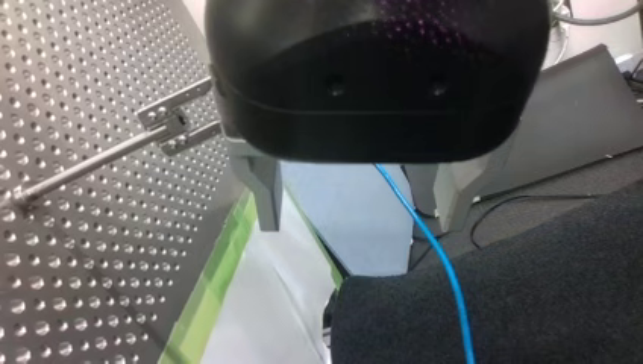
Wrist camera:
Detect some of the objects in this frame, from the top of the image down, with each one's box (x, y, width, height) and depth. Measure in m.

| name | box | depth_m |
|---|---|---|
| perforated metal panel | [0, 0, 240, 362] | 0.339 |
| gray panel | [482, 46, 161, 150] | 1.177 |
| metal rod | [12, 126, 156, 80] | 0.292 |
| gray panel | [282, 162, 130, 114] | 1.013 |
| green tape | [285, 187, 58, 103] | 0.889 |
| green tape | [159, 191, 97, 173] | 0.397 |

